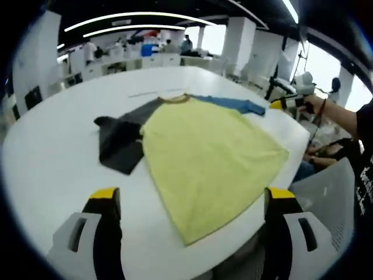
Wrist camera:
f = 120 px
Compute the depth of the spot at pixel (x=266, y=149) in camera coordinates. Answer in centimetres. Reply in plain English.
It's about 29.8 cm away.
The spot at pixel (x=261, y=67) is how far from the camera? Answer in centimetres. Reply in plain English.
Its depth is about 357.1 cm.
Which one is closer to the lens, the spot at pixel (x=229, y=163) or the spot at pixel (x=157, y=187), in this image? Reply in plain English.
The spot at pixel (x=157, y=187) is closer to the camera.
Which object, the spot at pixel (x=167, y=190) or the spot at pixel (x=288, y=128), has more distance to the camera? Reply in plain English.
The spot at pixel (x=288, y=128) lies farther out.
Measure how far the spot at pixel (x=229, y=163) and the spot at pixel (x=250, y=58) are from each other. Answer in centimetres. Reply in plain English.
About 523.5 cm, straight-line.
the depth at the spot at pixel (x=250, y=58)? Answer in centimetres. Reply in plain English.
Approximately 374.3 cm.
